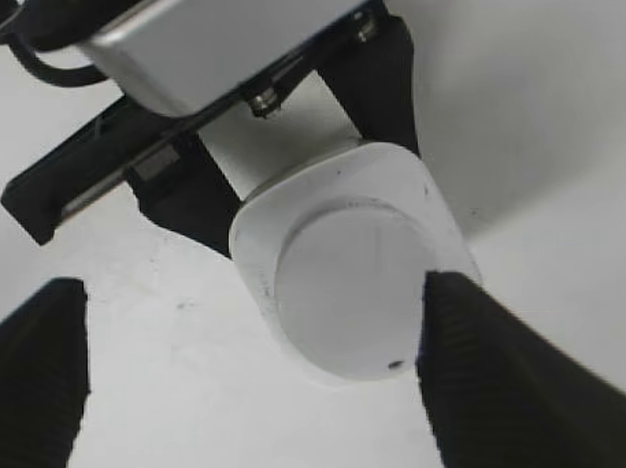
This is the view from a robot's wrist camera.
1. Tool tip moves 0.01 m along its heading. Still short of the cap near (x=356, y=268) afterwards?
Yes
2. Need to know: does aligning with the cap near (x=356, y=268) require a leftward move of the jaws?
No
